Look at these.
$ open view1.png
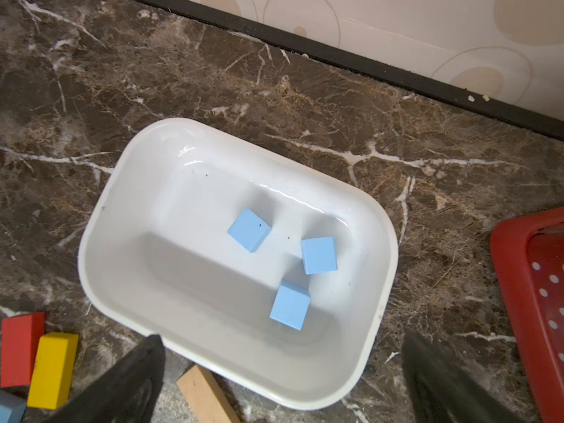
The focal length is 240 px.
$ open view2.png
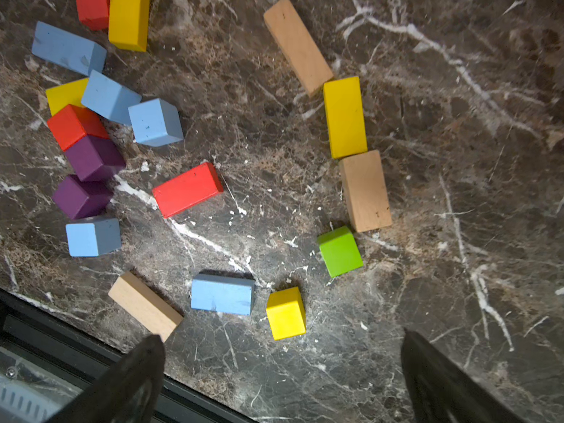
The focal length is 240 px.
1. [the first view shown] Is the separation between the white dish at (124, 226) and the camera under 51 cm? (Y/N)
Y
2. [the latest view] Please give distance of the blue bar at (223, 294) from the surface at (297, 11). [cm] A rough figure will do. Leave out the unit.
25
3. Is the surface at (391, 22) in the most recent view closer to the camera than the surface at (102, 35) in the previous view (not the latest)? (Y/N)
Y
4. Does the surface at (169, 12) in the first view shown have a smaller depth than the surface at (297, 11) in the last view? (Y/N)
N
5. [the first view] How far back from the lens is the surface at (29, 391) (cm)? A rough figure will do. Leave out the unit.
23
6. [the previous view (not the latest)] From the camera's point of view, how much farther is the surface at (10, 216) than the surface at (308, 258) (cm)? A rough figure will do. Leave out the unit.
5
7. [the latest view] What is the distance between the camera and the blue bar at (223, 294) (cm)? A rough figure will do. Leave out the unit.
24
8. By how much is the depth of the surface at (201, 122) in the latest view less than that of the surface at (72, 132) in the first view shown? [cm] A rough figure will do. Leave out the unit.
5
